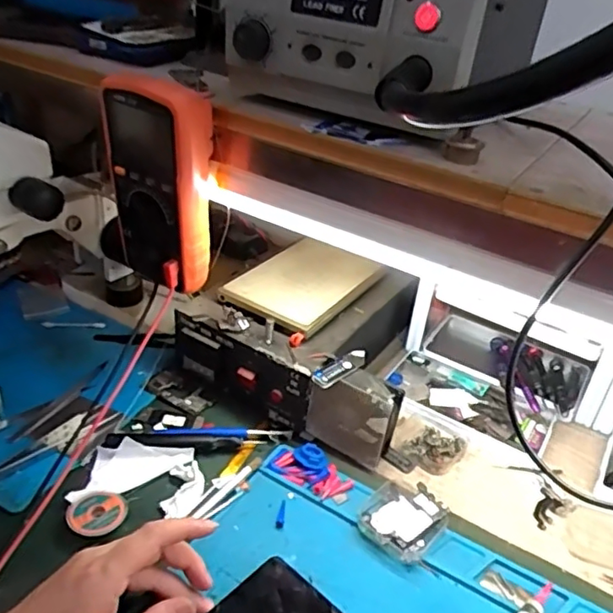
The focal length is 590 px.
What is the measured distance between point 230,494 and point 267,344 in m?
0.142

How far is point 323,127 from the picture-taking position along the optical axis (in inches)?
17.78

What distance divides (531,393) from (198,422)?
368 mm

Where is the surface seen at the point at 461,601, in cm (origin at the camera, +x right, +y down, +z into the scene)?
(12.0, 22.8, 45.5)

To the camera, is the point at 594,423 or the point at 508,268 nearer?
the point at 508,268

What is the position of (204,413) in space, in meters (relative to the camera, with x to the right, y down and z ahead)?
(-0.105, 0.110, 0.609)

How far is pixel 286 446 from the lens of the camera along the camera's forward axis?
1.868ft

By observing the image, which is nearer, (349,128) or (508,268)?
(508,268)

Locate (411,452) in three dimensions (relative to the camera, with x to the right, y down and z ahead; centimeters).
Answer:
(10.4, 14.5, 58.3)

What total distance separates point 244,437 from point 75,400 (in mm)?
173

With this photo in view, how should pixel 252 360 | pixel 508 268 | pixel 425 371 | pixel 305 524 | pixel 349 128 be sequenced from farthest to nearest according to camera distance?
1. pixel 425 371
2. pixel 252 360
3. pixel 305 524
4. pixel 349 128
5. pixel 508 268

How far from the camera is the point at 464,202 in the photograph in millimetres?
403

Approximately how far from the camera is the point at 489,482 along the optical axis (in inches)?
22.50

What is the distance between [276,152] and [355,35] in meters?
0.107

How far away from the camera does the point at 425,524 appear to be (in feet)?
1.630

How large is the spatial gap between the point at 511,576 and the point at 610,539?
11.0 centimetres

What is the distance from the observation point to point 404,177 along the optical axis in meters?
0.413

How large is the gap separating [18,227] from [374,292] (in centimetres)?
36.4

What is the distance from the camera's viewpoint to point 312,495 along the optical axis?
523 mm

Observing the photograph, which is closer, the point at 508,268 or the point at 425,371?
the point at 508,268

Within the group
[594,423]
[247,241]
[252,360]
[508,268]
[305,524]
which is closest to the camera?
[508,268]

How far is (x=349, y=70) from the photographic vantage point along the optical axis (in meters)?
0.426

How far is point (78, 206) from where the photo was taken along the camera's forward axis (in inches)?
22.91
